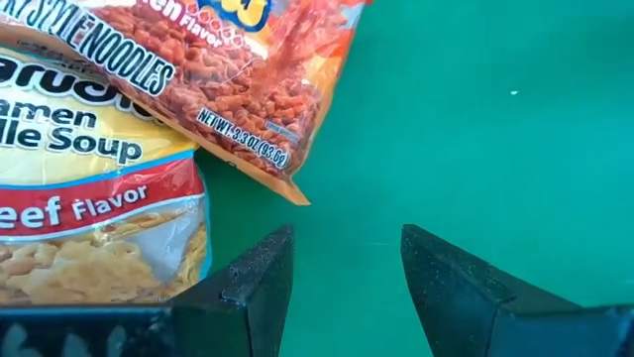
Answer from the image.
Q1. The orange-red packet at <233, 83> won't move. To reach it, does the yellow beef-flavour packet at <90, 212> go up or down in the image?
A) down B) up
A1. B

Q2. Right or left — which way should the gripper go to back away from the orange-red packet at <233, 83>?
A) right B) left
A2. A

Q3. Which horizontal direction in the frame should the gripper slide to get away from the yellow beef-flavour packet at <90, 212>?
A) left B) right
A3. B

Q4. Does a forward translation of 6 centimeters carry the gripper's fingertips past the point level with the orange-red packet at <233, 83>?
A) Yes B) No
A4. A

